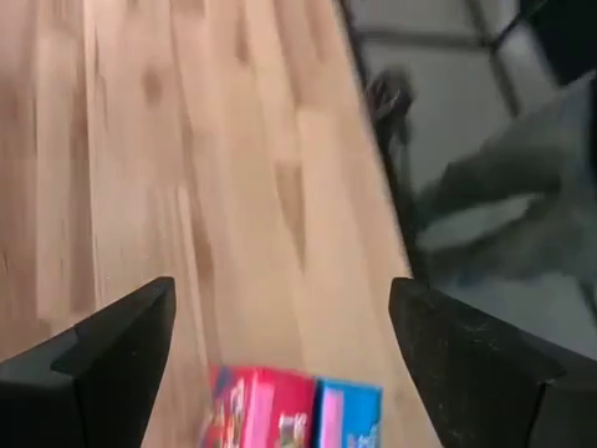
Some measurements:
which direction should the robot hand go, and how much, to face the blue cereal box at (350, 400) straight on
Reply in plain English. The offset is 0.050 m right and 0.126 m down.
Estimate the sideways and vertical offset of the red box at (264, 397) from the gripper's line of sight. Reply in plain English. Go 0.003 m left and 0.115 m down.
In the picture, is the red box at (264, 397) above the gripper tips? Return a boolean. False.
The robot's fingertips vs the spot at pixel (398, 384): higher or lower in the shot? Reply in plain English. The robot's fingertips are higher in the shot.
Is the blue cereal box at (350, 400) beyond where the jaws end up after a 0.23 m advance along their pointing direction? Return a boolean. False
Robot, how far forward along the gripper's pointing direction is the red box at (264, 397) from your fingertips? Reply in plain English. 0.087 m more.
